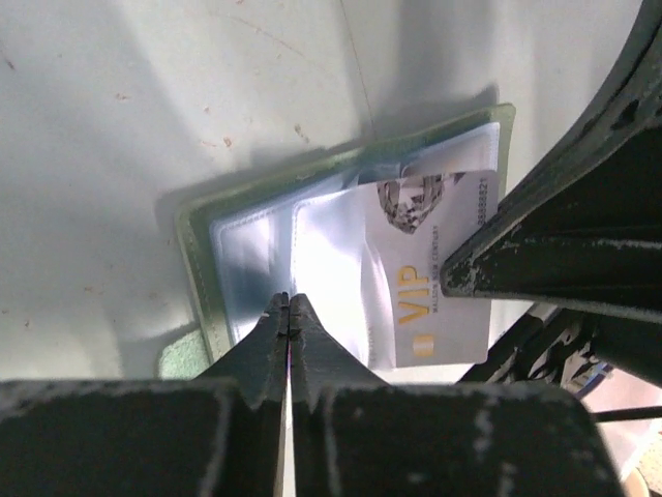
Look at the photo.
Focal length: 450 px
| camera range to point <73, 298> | 11.3 centimetres |
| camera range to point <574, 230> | 15.0 centimetres |
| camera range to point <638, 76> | 13.3 centimetres |
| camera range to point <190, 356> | 14.2 centimetres |
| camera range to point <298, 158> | 14.6 centimetres |
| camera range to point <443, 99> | 18.2 centimetres |
